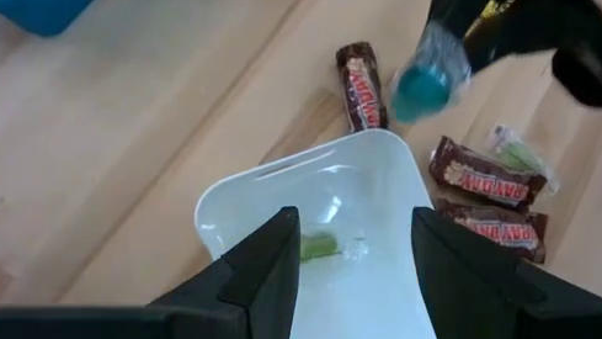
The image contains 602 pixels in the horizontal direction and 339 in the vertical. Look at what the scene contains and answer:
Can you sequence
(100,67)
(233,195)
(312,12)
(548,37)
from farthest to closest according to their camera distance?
(312,12) > (100,67) > (233,195) > (548,37)

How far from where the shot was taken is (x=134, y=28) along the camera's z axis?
31.7cm

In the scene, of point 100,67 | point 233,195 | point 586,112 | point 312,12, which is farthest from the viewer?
point 586,112

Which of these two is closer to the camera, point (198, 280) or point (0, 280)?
point (198, 280)

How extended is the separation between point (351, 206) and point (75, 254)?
0.20m

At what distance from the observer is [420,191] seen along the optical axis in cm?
24.7

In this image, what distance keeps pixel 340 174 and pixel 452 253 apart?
0.23 meters

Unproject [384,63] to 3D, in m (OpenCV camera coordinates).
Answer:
(0.074, -0.093, 0.344)

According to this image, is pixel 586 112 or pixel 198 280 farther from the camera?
pixel 586 112

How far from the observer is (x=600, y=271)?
1.125ft

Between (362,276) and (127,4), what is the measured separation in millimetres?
285

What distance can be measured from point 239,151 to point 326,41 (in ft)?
0.40

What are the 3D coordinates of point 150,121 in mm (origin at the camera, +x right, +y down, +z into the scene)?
(-114, -37, 309)

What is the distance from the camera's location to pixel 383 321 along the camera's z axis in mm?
308

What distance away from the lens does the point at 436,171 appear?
1.046 feet

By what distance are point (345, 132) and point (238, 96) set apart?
9.2 cm

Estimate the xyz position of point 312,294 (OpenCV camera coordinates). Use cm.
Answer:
(0.9, 9.3, 30.3)

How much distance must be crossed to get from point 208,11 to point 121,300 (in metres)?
0.23

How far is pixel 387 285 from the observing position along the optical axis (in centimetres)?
31.2

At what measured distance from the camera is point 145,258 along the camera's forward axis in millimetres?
296

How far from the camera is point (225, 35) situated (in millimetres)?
327

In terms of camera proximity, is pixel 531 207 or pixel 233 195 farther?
pixel 531 207

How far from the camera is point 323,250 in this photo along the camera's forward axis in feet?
1.00
